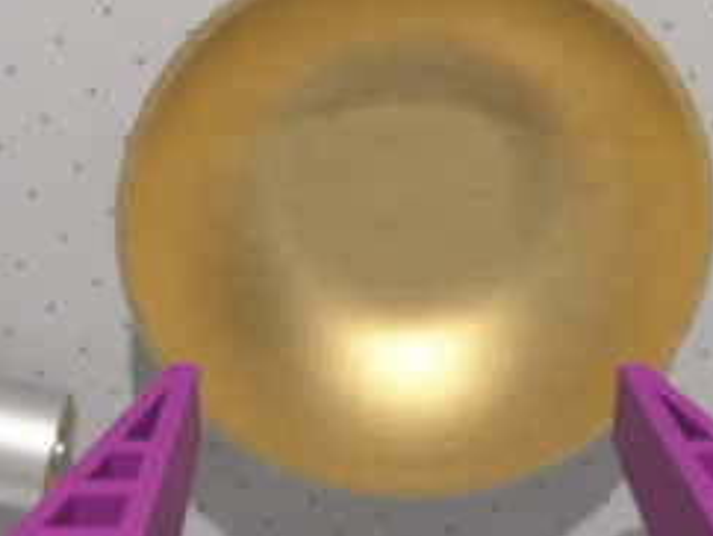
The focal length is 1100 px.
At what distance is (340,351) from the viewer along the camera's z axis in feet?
0.969

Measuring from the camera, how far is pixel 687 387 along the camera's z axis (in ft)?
1.034

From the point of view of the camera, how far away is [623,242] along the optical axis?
275 millimetres

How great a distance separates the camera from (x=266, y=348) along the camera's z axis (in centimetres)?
28.7

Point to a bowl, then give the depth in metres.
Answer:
(416, 216), 0.290 metres

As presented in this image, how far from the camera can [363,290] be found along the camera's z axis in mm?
298
